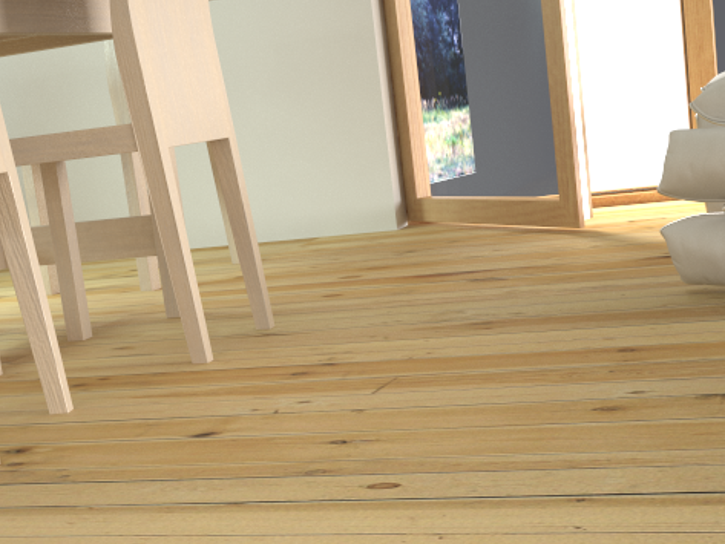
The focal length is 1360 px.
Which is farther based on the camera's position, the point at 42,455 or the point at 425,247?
the point at 425,247

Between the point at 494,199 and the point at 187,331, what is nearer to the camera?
the point at 187,331

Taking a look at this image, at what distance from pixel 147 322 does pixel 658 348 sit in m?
1.32

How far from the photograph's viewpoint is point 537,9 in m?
3.75

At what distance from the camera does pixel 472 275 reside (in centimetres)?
316

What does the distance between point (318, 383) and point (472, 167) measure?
2.12 m

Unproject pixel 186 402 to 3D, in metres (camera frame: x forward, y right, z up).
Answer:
(2.11, -0.28, -0.20)

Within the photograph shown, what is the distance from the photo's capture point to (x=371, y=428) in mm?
1798

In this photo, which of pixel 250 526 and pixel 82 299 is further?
pixel 82 299

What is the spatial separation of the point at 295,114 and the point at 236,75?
24 cm

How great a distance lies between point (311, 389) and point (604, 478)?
720 mm

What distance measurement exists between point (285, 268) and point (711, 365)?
1928 mm

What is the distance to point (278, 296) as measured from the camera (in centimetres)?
319

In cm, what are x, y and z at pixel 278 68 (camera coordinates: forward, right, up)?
(447, -28, 66)

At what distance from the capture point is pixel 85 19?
2.74 m

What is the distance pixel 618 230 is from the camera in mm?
3674

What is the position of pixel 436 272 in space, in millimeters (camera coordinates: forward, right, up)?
(3286, 176, -1)

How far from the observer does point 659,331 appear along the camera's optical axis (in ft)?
7.29

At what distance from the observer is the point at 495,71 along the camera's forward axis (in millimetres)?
3968

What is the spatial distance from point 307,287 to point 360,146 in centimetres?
122

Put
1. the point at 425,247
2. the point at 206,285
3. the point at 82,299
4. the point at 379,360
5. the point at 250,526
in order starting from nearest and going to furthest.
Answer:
the point at 250,526, the point at 379,360, the point at 82,299, the point at 206,285, the point at 425,247

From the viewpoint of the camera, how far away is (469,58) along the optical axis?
4.08 m

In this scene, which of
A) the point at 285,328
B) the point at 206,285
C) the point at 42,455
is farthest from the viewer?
the point at 206,285
